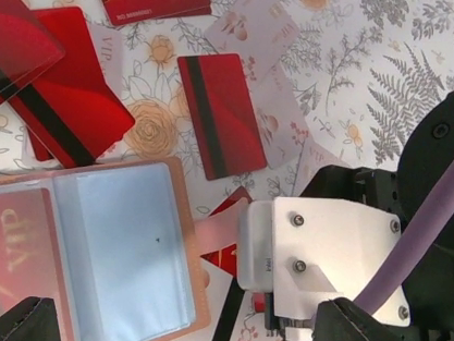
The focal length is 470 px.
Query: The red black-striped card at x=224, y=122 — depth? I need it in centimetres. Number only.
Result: 32.5
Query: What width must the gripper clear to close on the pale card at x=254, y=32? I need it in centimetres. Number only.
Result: 5.4
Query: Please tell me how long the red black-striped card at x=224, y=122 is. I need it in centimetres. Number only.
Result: 8.4
